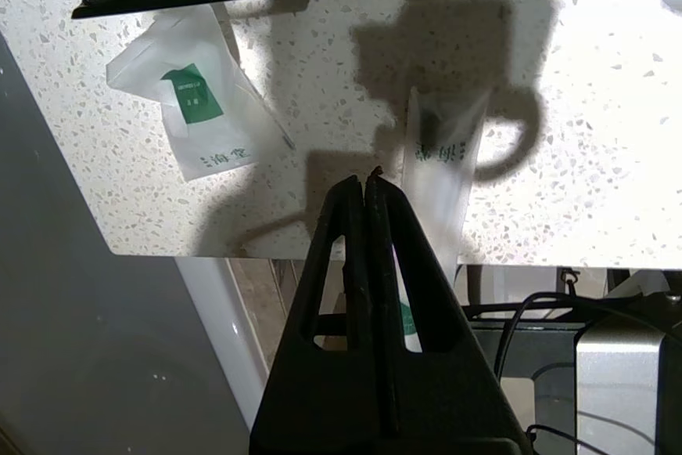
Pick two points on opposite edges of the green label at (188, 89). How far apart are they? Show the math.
Actual size ≈ 2.6 cm
Endpoints: (178, 70), (205, 120)
Size in pixels = √((205 - 178)² + (120 - 70)²) = 57 px
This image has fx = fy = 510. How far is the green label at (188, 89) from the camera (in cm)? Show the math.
Distance from the camera = focal length · actual size / size in pixels = 510 · 2.6 / 57 = 23.3 cm
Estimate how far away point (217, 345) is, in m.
0.786
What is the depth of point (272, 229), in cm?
31.1
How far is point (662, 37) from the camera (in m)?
0.201
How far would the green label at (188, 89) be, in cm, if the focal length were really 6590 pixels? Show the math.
Distance from the camera = focal length · actual size / size in pixels = 6590 · 2.6 / 57 = 300.6 cm
